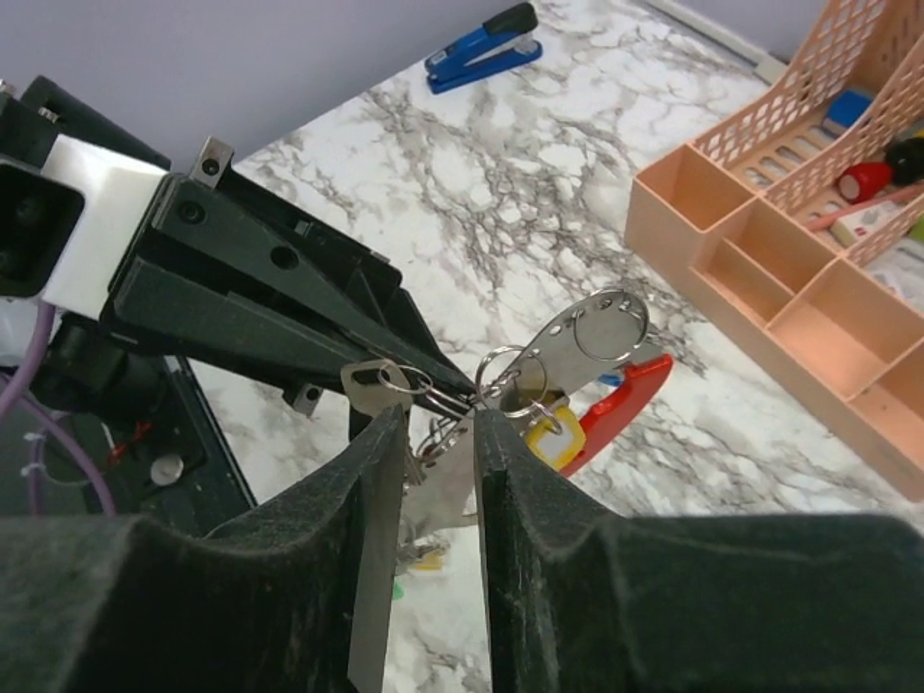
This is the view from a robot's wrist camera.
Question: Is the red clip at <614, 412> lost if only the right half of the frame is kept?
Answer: no

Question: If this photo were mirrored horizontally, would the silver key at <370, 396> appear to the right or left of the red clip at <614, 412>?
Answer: right

